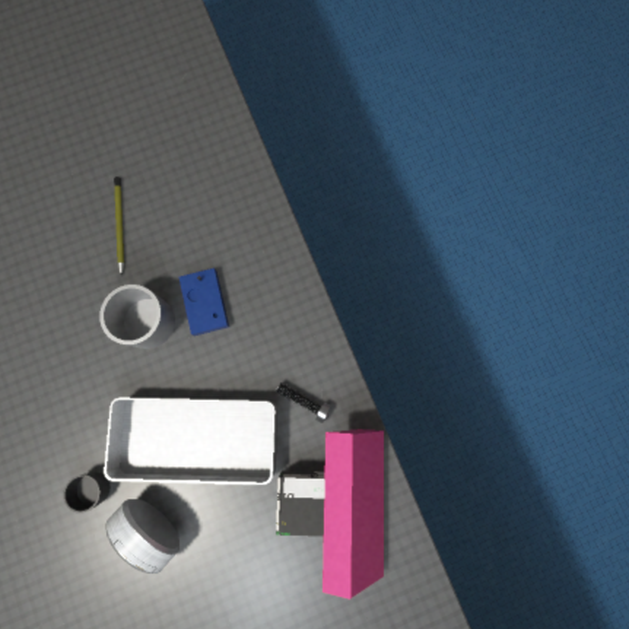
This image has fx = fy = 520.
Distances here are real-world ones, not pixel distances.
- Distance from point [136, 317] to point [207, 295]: 10.1 centimetres
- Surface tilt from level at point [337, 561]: 31°
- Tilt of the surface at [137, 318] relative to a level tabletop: 0°
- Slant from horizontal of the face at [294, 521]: 0°
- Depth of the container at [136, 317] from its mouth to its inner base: 6.3 centimetres
